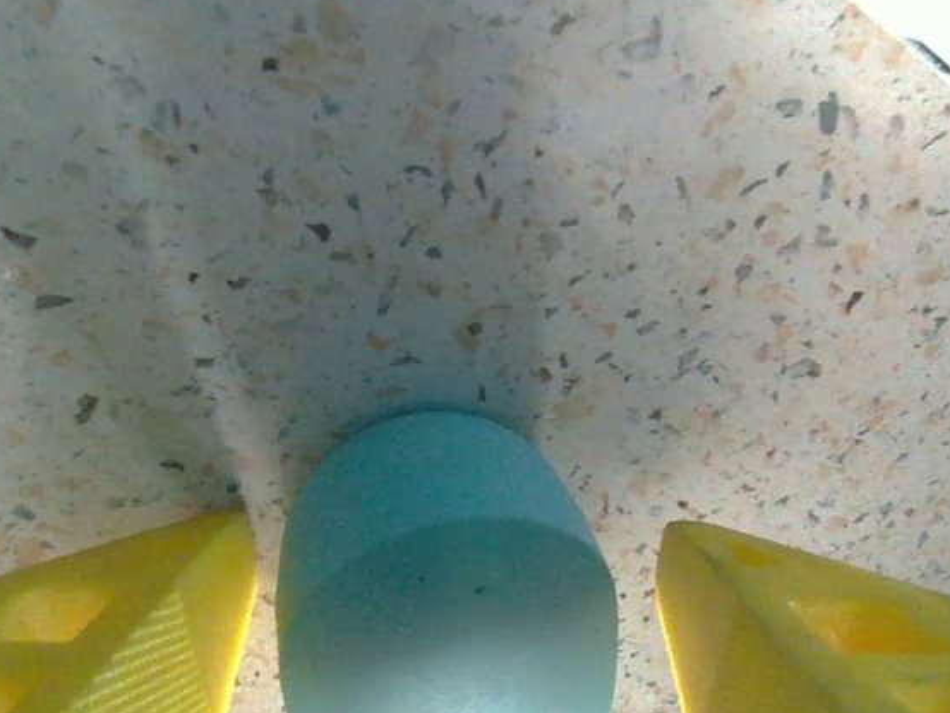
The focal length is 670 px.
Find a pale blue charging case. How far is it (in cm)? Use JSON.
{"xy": [446, 590], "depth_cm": 6.8}
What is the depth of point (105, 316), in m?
0.074
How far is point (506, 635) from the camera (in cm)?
7.0
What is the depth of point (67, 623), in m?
0.072
